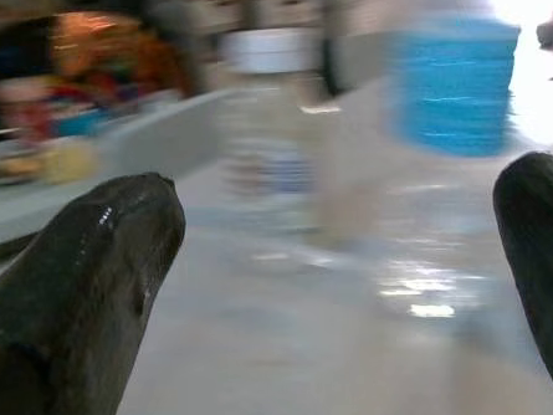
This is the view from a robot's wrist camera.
<question>So how far away from us is the small bottle located at column 270, row 137 in this picture (millimetres)?</question>
<answer>268 mm</answer>
<question>The small bottle located at column 270, row 137 less wide than 29 mm? Return a boolean.</question>
<answer>false</answer>
<question>Okay, and how long is the small bottle located at column 270, row 137 (millimetres)?</question>
<answer>110 mm</answer>
